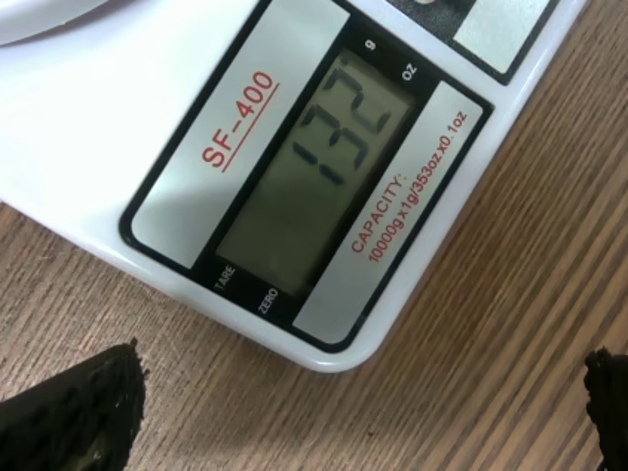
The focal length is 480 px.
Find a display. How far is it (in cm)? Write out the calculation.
Pixel: (282, 232)
Edges: (258, 276), (380, 75)
Size in pixels = √((380 − 258)² + (276 − 75)²) = 235 px
True size ≈ 5.1 cm
Depth = focal length × true size ÷ size in pixels = 480 × 5.1 ÷ 235 = 10.4 cm
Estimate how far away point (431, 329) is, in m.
0.128
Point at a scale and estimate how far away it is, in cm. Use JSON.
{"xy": [247, 128], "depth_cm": 10.1}
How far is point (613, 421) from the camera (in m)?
0.092
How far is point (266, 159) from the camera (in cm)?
10.2
